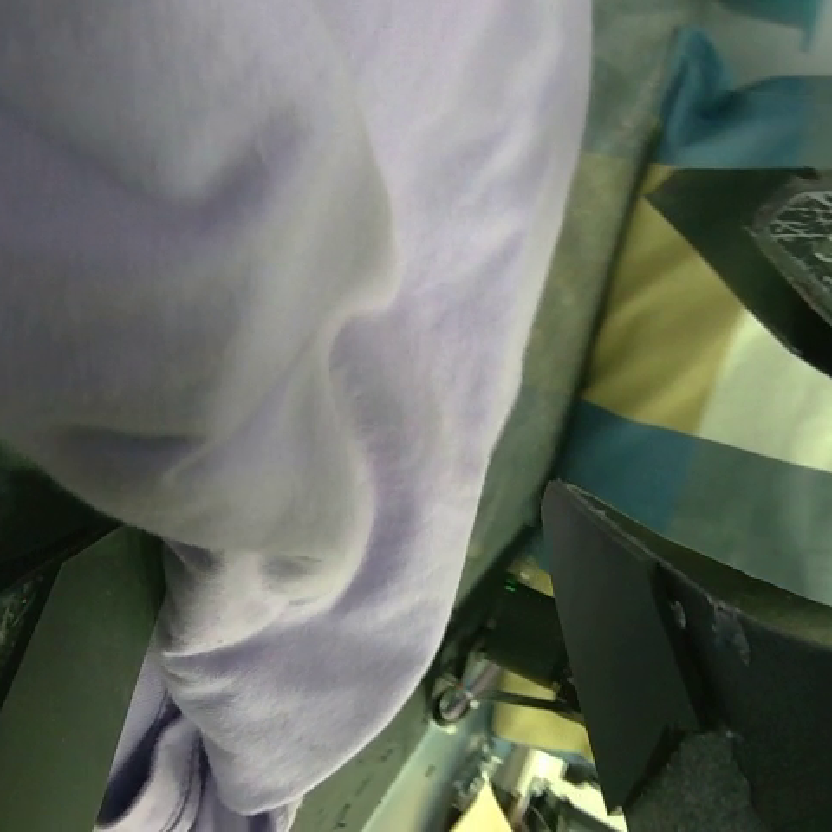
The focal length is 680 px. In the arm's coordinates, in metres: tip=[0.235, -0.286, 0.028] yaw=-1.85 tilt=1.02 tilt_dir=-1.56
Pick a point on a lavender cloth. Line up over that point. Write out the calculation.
Lavender cloth: at (215, 250)
Going straight down, the gripper lands at: (344, 502)
Error right in the image ≈ -0.024 m
Error up in the image ≈ 0.066 m
Image right, in the arm's axes = (cos(yaw), sin(yaw)) = (cos(-1.85), sin(-1.85)) = (-0.276, -0.961)
Image up, in the arm's axes = (-sin(yaw), cos(yaw)) = (0.961, -0.276)
Move = error right × image right + error up × image up = -0.024 × (-0.276, -0.961) + 0.066 × (0.961, -0.276) = (0.070, 0.005) m
Goal = tip + move = (0.235, -0.286) + (0.070, 0.005) = (0.305, -0.281) m
Length of the move = √(0.070² + 0.005²) = 0.070 m
Already lined up (within 0.02 m)? 0.070 ≥ 0.02, so no
